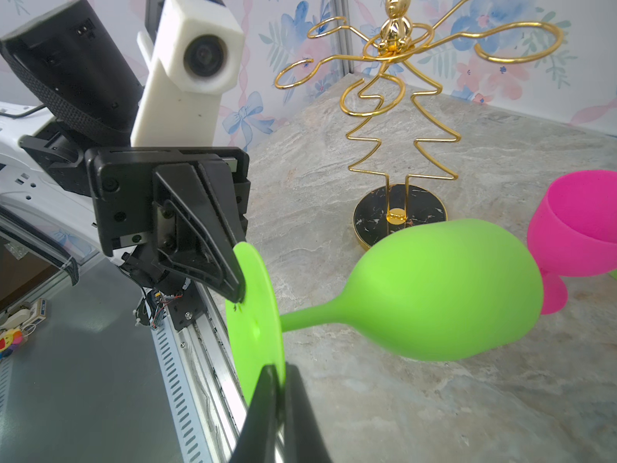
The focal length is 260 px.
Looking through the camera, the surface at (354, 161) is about 62.8 cm away.
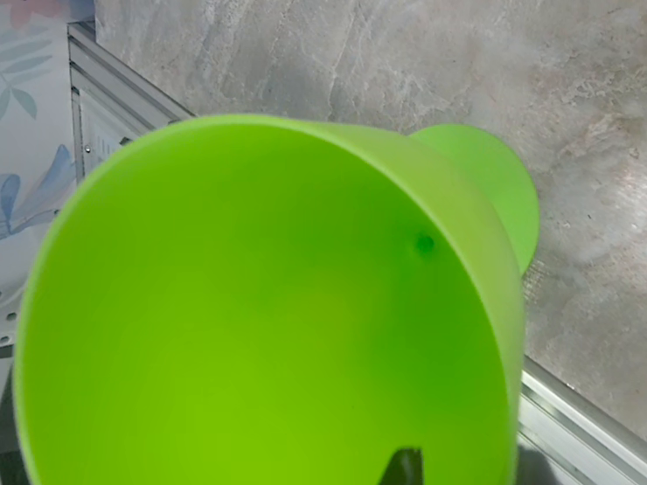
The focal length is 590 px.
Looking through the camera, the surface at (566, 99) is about 29.6 cm away.
